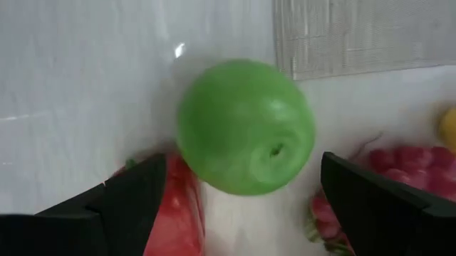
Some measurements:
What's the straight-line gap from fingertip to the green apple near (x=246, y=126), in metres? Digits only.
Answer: 0.019
